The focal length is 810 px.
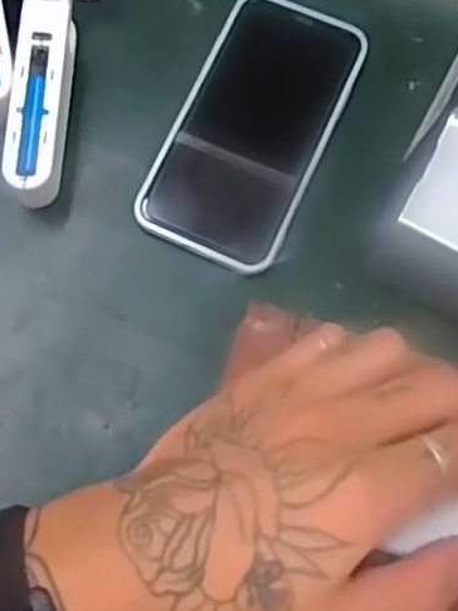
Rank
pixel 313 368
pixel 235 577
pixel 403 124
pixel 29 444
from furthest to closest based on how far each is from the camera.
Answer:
pixel 403 124
pixel 29 444
pixel 313 368
pixel 235 577

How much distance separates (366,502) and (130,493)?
0.086 meters

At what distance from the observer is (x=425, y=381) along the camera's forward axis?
31.7cm

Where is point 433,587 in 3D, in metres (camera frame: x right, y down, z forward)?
(0.070, 0.097, 0.302)

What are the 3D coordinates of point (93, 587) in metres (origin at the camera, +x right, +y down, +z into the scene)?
(-0.047, 0.097, 0.289)

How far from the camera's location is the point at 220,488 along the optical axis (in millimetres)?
293

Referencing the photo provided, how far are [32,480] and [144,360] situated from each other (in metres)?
0.075

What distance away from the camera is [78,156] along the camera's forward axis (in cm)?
40.6

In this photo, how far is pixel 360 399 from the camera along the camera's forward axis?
0.310 m

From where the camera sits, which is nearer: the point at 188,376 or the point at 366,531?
the point at 366,531

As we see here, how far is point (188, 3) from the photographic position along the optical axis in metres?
0.429

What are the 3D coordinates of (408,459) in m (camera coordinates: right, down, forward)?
(0.060, 0.051, 0.290)

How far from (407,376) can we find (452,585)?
73mm

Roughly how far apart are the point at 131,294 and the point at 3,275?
0.065 m

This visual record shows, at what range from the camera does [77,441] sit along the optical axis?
38.1 cm

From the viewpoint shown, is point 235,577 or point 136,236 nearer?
point 235,577

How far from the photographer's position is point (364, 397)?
31.1 cm

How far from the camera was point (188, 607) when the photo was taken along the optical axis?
28.9cm

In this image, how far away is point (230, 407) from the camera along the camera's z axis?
0.320m

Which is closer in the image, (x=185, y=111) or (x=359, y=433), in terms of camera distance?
(x=359, y=433)

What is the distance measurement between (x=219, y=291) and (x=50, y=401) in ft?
0.314

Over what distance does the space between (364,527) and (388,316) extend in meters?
0.142

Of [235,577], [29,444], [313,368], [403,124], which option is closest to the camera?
[235,577]
